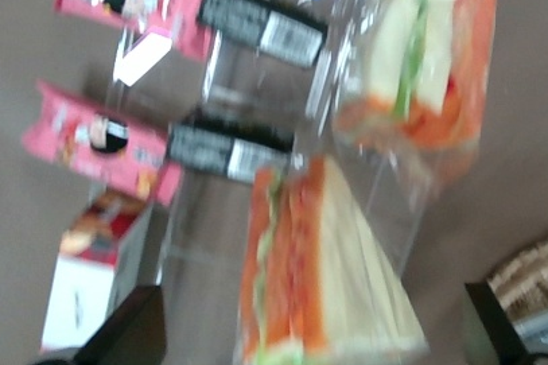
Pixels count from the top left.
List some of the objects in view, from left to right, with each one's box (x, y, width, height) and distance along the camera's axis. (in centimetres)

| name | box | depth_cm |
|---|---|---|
| pink snack bar | [22, 81, 158, 125] | 39.0 |
| white red box | [42, 190, 110, 162] | 36.0 |

